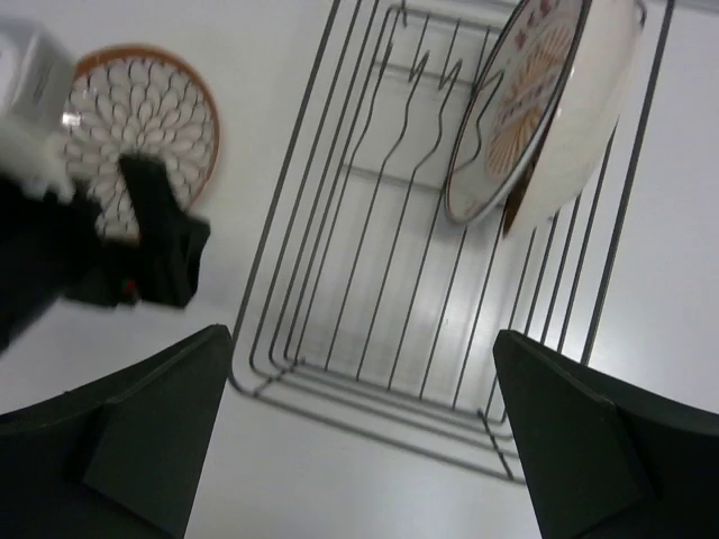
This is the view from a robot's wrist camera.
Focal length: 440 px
* **less depth (pixel x=537, y=62 vs pixel x=105, y=202):** pixel x=537, y=62
* **far object pixel x=416, y=175 vs pixel x=114, y=274:** pixel x=416, y=175
* **lens-to-pixel x=388, y=176 distance (centimetres):** 44
* **camera range to pixel x=203, y=277 (centimetres):** 45
* **range pixel x=114, y=274 to pixel x=682, y=250 (centimetres):** 47
